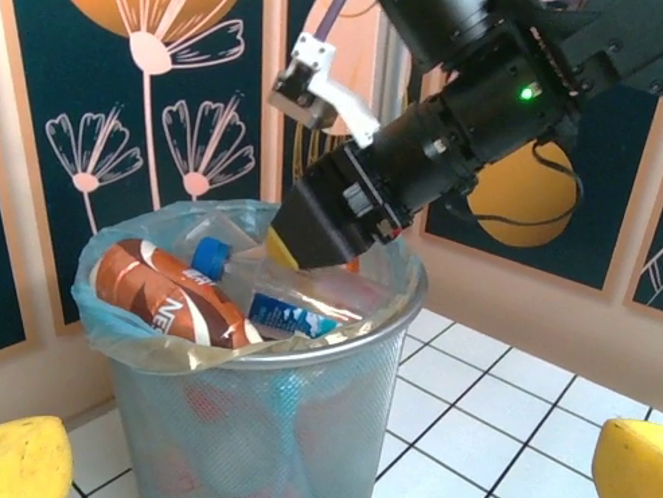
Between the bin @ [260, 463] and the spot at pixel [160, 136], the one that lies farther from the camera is the spot at pixel [160, 136].
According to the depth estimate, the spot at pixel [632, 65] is 0.262 m from the camera.
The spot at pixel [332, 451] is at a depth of 0.370 m.
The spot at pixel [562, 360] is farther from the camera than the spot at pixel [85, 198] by 0.270 m.
